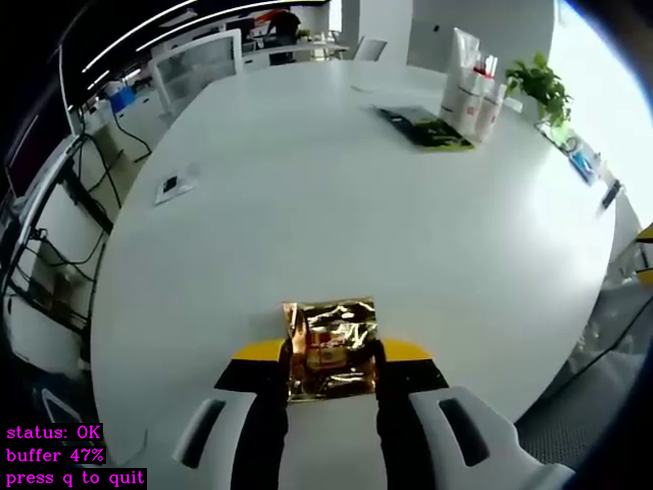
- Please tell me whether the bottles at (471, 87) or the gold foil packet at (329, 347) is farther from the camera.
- The bottles.
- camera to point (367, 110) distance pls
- ~0.309 meters.
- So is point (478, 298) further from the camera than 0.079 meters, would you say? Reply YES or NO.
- YES.
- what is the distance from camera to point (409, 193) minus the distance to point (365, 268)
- ~0.043 meters.
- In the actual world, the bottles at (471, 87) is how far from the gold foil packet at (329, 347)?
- ~0.375 meters.
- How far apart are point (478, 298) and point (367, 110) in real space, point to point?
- ~0.321 meters.
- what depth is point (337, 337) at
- ~0.115 meters.
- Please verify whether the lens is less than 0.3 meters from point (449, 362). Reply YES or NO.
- YES.
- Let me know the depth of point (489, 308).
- ~0.127 meters.
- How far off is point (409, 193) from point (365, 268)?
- ~0.093 meters.
